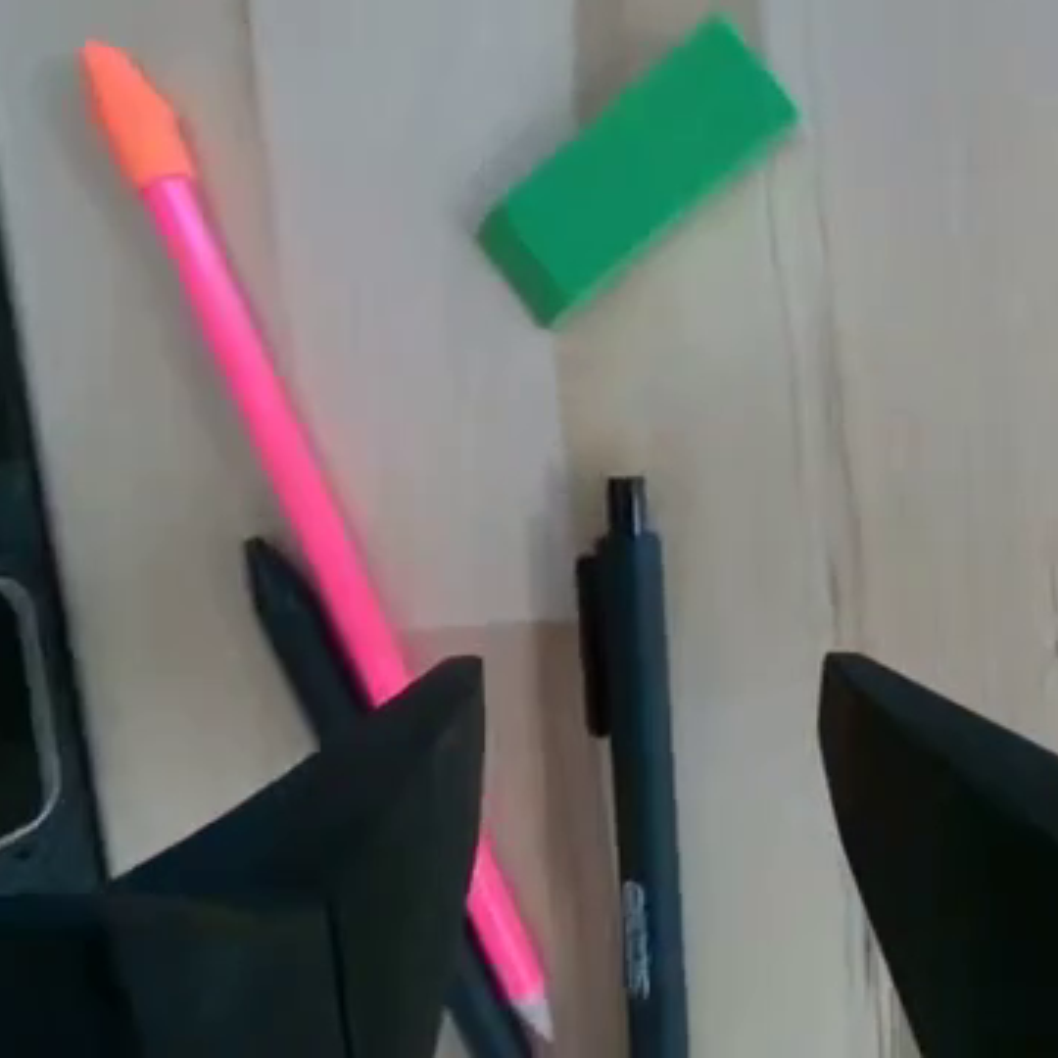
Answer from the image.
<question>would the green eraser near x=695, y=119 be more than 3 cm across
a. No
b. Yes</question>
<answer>a</answer>
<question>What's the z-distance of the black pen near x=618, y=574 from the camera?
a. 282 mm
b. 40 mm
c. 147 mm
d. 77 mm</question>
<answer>c</answer>
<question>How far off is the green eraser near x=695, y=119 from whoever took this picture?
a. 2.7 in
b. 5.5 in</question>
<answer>b</answer>
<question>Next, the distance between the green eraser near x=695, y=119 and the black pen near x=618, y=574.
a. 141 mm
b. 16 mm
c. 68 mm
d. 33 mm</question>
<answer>c</answer>
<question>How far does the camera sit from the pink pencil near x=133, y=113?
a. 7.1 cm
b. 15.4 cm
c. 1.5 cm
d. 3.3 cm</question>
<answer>b</answer>
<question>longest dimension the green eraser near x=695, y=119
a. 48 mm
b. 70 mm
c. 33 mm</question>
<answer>a</answer>
